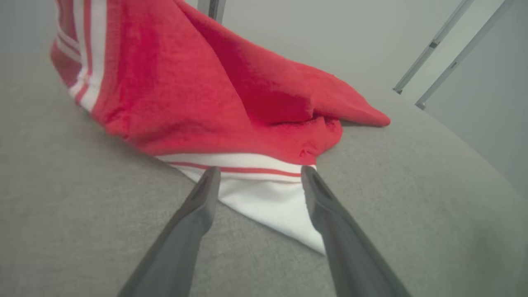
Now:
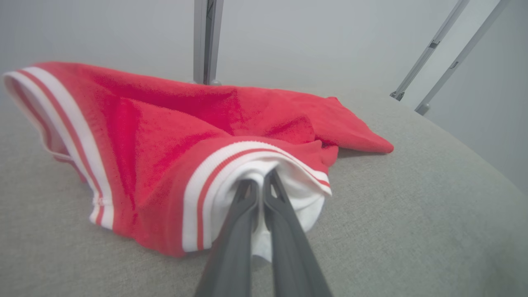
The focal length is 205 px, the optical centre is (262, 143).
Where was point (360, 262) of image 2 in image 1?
[353, 215]
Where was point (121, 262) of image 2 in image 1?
[116, 186]
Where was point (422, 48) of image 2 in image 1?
[422, 47]
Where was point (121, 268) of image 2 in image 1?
[117, 192]
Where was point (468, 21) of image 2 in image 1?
[470, 22]
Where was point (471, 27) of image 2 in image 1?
[473, 28]
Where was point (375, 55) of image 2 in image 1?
[377, 49]
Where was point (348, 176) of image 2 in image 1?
[345, 143]
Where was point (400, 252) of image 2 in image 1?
[392, 212]
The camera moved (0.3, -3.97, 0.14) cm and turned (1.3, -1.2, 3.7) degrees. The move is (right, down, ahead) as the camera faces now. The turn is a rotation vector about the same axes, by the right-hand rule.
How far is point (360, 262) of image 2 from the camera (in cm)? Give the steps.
Same point in image 1: (353, 215)
Lens distortion: small
Corrected for the turn = (353, 215) rotated by (-1.3, 1.2, -3.7) degrees = (364, 215)
Disparity in y = 215 - 262 = -47 px
Pixels from centre = 215 - 143 = 72 px
Depth = (focal length * move down - pixels from centre * move ahead) / disparity = (205 * (-3.97) - 72 * 0.14) / (-47) = (-813.85 - 10.08) / (-47) = -823.93 / (-47) = 17.5 cm
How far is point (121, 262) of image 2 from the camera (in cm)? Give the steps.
Same point in image 1: (116, 186)
Lens distortion: small
Corrected for the turn = (116, 186) rotated by (-1.3, 1.2, -3.7) degrees = (125, 199)
Disparity in y = 199 - 262 = -63 px
Pixels from centre = 199 - 143 = 56 px
Depth = (focal length * move down - pixels from centre * move ahead) / disparity = (205 * (-3.97) - 56 * 0.14) / (-63) = (-813.85 - 7.84) / (-63) = -821.69 / (-63) = 13.0 cm
